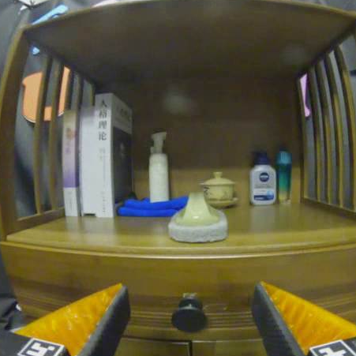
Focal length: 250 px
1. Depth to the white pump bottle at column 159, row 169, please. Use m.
0.572 meters or so.
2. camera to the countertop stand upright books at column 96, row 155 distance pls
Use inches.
Its depth is about 18.1 inches.
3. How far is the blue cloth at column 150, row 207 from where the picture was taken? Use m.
The camera is 0.473 meters from the blue cloth at column 150, row 207.
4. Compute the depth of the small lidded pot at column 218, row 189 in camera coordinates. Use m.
That's 0.526 meters.
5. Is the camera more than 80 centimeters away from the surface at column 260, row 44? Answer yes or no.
no
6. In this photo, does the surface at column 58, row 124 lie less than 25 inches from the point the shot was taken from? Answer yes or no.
yes
